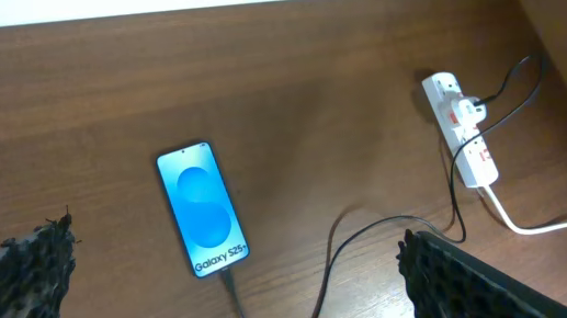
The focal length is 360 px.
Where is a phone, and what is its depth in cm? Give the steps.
Pixel: (215, 242)
Edge pixels: (180, 149), (223, 266)
Size in the image = sqrt((223 - 180)^2 + (266 - 149)^2) = 125 px
Actual size: about 15.6 cm
Distance from the camera = focal length * actual size / size in the image = 360 * 15.6 / 125 = 44.9 cm
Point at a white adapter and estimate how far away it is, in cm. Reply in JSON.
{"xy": [458, 115], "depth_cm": 58.5}
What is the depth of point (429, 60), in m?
0.68
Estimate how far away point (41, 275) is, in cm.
8.0
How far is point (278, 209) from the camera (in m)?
0.49
